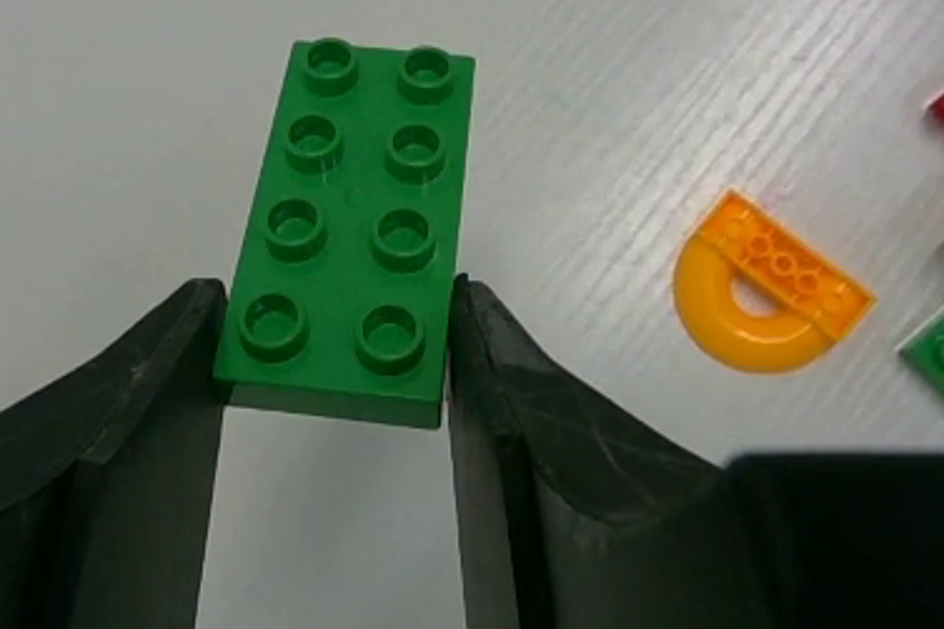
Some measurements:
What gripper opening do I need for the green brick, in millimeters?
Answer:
Approx. 31 millimeters.
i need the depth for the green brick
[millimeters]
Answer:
Approx. 145 millimeters.
